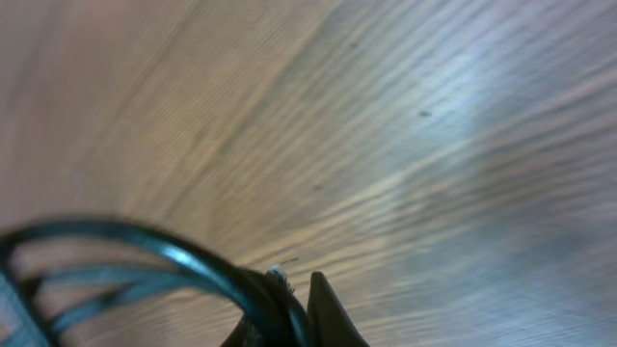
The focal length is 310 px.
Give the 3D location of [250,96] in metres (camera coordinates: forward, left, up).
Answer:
(0.260, 0.046, 0.062)

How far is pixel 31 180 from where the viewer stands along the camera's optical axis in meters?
0.487

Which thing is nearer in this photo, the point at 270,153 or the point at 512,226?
the point at 512,226

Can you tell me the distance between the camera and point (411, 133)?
202mm

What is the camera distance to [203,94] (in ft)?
0.936

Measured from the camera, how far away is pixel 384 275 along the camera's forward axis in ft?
0.732

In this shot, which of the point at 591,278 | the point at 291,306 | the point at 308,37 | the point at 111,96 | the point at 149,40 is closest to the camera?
the point at 291,306

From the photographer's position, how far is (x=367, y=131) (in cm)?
21.5

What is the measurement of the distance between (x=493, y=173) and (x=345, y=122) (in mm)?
98

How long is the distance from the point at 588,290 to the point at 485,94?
120 millimetres

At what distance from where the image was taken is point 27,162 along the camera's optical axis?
1.595 ft

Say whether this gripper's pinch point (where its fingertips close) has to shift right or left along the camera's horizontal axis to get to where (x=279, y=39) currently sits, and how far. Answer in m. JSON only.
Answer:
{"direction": "left", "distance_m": 0.020}

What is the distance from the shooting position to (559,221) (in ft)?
0.557

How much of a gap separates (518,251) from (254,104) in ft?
0.688

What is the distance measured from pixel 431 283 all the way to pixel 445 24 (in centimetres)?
16.4

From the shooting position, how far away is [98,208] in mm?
400

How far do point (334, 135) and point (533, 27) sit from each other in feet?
0.423

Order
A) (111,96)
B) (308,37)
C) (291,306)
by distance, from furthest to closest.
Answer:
(111,96) > (308,37) > (291,306)

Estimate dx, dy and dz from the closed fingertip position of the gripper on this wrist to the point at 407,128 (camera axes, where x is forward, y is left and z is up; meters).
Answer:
(0.108, -0.066, 0.063)

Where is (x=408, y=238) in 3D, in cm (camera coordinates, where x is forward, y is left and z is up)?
(21.2, -6.9, -4.5)

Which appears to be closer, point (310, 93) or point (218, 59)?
point (310, 93)

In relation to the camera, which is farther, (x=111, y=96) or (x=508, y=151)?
(x=111, y=96)

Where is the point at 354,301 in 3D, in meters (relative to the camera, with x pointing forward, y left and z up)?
(0.238, -0.037, -0.099)

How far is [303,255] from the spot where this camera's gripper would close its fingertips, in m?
0.164

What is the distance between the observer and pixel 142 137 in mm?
337

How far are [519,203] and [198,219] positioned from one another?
10.48 inches

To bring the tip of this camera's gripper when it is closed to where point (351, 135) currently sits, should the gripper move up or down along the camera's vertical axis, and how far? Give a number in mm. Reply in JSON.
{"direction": "up", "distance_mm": 61}
